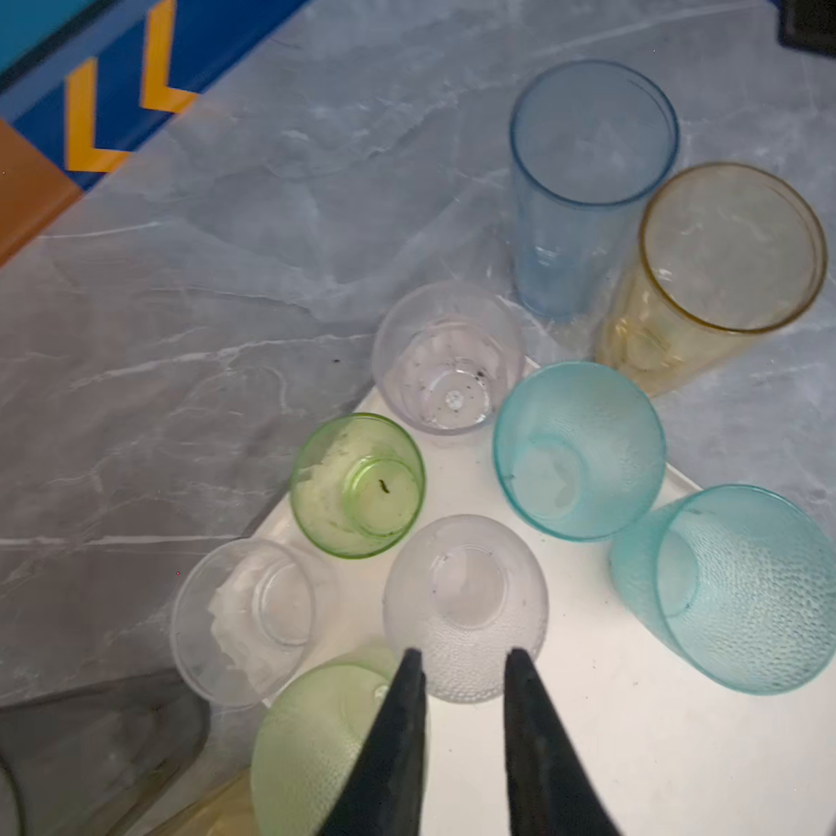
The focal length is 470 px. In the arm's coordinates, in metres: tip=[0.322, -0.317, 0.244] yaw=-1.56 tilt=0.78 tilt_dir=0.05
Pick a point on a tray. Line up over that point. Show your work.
Tray: at (698, 759)
Going straight down, the gripper lands at: (473, 619)
Error right in the image ≈ 0.133 m
Error up in the image ≈ -0.082 m
Image right, in the arm's axes = (cos(yaw), sin(yaw)) = (cos(-1.56), sin(-1.56)) = (0.011, -1.000)
Image up, in the arm's axes = (-sin(yaw), cos(yaw)) = (1.000, 0.011)
Move = error right * image right + error up * image up = 0.133 * (0.011, -1.000) + (-0.082) * (1.000, 0.011) = (-0.081, -0.134) m
Goal = tip + move = (0.322, -0.317) + (-0.081, -0.134) = (0.241, -0.451) m
Distance to move = sqrt((-0.081)^2 + (-0.134)^2) = 0.157 m
Lined up already (within 0.02 m)? 0.157 >= 0.02, so no
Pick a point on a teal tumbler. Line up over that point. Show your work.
Teal tumbler: at (577, 448)
Going straight down, the gripper lands at: (473, 619)
Error right in the image ≈ 0.050 m
Error up in the image ≈ 0.069 m
Image right, in the arm's axes = (cos(yaw), sin(yaw)) = (cos(-1.56), sin(-1.56)) = (0.011, -1.000)
Image up, in the arm's axes = (-sin(yaw), cos(yaw)) = (1.000, 0.011)
Move = error right * image right + error up * image up = 0.050 * (0.011, -1.000) + 0.069 * (1.000, 0.011) = (0.070, -0.049) m
Goal = tip + move = (0.322, -0.317) + (0.070, -0.049) = (0.392, -0.366) m
Distance to move = sqrt(0.070^2 + (-0.049)^2) = 0.085 m
Lined up already (within 0.02 m)? 0.085 >= 0.02, so no
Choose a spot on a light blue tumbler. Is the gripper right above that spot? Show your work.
Light blue tumbler: at (591, 120)
Going straight down, the gripper lands at: (473, 619)
Error right in the image ≈ 0.071 m
Error up in the image ≈ 0.246 m
Image right, in the arm's axes = (cos(yaw), sin(yaw)) = (cos(-1.56), sin(-1.56)) = (0.011, -1.000)
Image up, in the arm's axes = (-sin(yaw), cos(yaw)) = (1.000, 0.011)
Move = error right * image right + error up * image up = 0.071 * (0.011, -1.000) + 0.246 * (1.000, 0.011) = (0.247, -0.068) m
Goal = tip + move = (0.322, -0.317) + (0.247, -0.068) = (0.569, -0.385) m
Distance to move = sqrt(0.247^2 + (-0.068)^2) = 0.256 m
Lined up (within 0.02 m)? 0.256 >= 0.02, so no
